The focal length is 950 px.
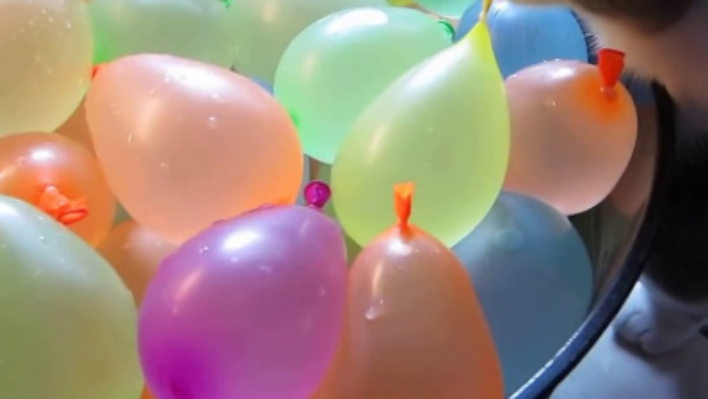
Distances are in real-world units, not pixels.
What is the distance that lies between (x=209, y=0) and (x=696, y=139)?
36cm

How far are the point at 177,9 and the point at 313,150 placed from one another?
13 centimetres

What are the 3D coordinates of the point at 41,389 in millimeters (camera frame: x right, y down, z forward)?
(-138, 84, 443)

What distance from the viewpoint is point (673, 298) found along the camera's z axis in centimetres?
67

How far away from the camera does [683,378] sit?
2.14 ft

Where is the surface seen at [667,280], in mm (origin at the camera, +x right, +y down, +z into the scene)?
(229, 60, 680)

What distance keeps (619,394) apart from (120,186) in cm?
36

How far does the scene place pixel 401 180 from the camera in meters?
0.52

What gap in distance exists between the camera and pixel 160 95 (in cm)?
53

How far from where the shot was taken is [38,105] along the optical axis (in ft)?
1.94

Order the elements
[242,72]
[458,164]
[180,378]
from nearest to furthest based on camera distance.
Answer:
[180,378]
[458,164]
[242,72]

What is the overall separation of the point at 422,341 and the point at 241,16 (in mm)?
327

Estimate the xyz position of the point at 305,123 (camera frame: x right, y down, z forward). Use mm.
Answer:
(-31, -48, 608)

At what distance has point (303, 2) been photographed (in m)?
0.66

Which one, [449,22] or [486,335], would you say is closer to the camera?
[486,335]

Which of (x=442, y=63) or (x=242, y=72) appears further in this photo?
(x=242, y=72)

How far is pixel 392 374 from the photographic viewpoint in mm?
445

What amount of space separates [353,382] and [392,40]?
24 cm

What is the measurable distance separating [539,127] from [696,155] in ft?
0.55

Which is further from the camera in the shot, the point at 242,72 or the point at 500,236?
the point at 242,72

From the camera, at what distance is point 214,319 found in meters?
0.43

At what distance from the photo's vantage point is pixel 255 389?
44 cm

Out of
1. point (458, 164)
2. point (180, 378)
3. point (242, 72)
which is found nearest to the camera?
point (180, 378)
